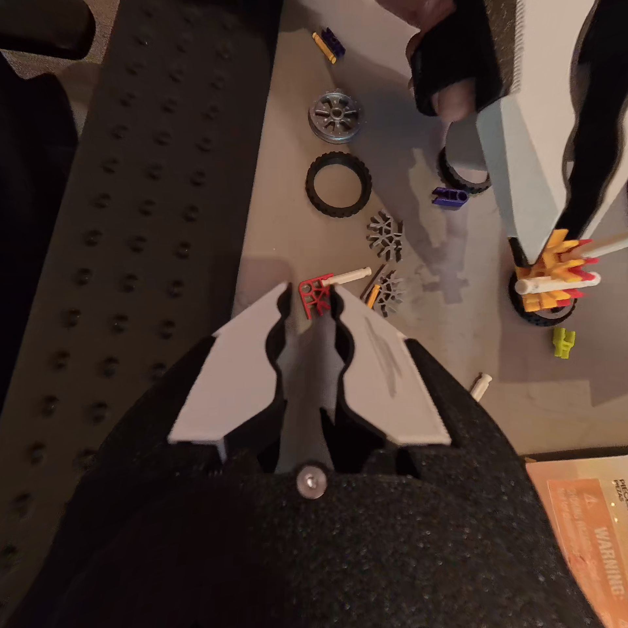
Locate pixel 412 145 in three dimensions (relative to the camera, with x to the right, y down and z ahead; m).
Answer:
(0.071, -0.122, 0.191)

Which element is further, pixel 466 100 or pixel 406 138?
pixel 406 138

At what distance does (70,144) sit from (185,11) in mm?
127

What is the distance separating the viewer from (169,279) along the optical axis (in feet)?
0.458

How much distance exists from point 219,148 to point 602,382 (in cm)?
28.9

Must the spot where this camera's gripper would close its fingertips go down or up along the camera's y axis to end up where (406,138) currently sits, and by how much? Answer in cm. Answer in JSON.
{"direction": "up", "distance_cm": 11.3}

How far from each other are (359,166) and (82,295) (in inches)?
7.03

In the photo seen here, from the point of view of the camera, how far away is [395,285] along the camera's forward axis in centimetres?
17.4

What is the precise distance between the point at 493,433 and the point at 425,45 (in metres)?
0.139

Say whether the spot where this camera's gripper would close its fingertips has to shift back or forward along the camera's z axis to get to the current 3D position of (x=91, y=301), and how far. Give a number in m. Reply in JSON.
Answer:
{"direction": "back", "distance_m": 0.019}

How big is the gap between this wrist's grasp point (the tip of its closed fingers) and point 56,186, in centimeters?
19.0

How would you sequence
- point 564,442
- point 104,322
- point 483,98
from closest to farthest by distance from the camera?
1. point 483,98
2. point 104,322
3. point 564,442

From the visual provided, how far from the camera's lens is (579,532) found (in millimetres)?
150

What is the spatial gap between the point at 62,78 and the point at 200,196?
0.815ft

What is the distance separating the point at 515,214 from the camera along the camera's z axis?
10.3 centimetres

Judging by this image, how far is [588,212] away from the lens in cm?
10.2

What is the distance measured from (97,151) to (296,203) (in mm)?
113

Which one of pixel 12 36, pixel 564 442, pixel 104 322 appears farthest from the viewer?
pixel 12 36

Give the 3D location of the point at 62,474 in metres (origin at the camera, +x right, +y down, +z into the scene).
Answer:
(-0.116, 0.074, 0.121)

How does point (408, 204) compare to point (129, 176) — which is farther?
point (408, 204)

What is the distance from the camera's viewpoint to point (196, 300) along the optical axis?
140 millimetres

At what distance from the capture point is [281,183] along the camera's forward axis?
0.578 feet

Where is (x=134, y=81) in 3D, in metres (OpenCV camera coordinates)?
(-0.105, -0.136, 0.154)

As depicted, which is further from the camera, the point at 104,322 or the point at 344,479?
the point at 104,322

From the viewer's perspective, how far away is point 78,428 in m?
0.125

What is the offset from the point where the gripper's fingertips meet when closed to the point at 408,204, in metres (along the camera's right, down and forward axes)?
(0.065, -0.062, 0.032)

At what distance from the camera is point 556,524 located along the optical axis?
0.151 meters
